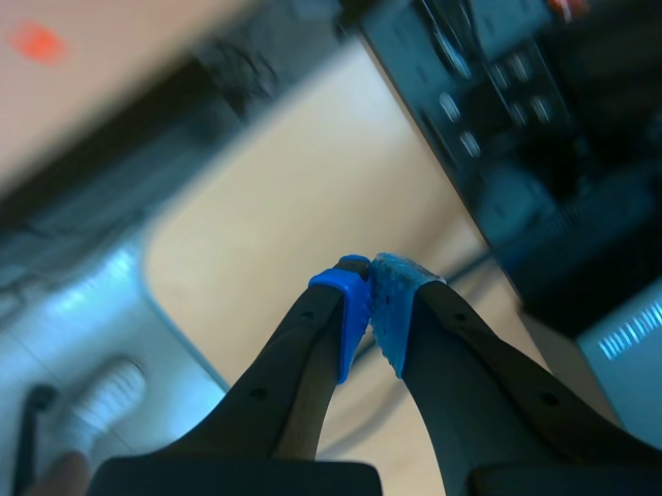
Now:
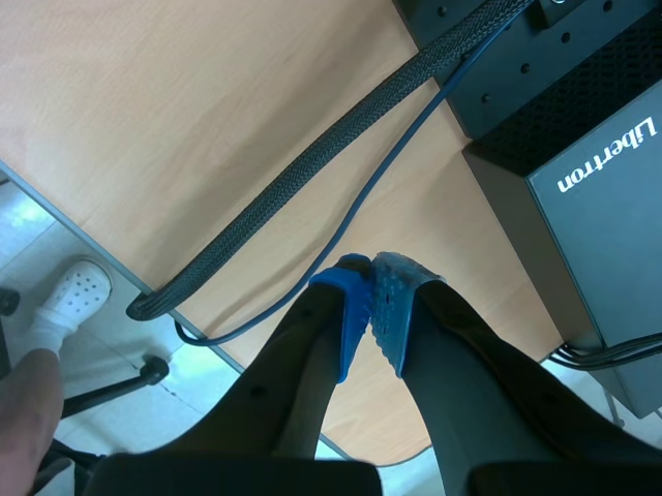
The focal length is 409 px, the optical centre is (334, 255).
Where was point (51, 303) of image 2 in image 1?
[85, 401]
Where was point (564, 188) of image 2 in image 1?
[610, 356]
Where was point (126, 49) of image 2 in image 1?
[270, 232]
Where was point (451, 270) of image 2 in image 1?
hidden
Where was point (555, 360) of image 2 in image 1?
out of view
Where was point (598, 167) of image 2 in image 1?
[634, 339]
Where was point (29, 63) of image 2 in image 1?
[200, 241]
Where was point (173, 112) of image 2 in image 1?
[296, 276]
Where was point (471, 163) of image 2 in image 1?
[525, 323]
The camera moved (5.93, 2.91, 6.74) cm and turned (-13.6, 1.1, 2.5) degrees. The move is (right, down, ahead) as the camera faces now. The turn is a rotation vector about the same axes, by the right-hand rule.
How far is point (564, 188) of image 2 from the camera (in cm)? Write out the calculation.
Match in image 1: (610, 356)
Lens distortion: small
Corrected for the turn = (610, 356) rotated by (13.6, -1.1, -2.5) degrees = (594, 245)
Shift in y = 245 - 188 = 57 px
Pixels from centre = 245 - 255 = -10 px
Depth = (focal length · move down - pixels from centre · move ahead) / shift = (409 · 2.91 - (-10) · 6.74) / 57 = (1190.19 - (-67.4)) / 57 = 1257.59 / 57 = 22.1 cm
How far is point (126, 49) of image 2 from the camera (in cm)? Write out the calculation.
Match in image 1: (270, 232)
Lens distortion: small
Corrected for the turn = (270, 232) rotated by (13.6, -1.1, -2.5) degrees = (256, 134)
Shift in x = 256 - 126 = 130 px
Pixels from centre = 256 - 334 = -78 px
Depth = (focal length · move right - pixels from centre · move ahead) / shift = (409 · 5.93 - (-78) · 6.74) / 130 = (2425.37 - (-525.72)) / 130 = 2951.09 / 130 = 22.7 cm
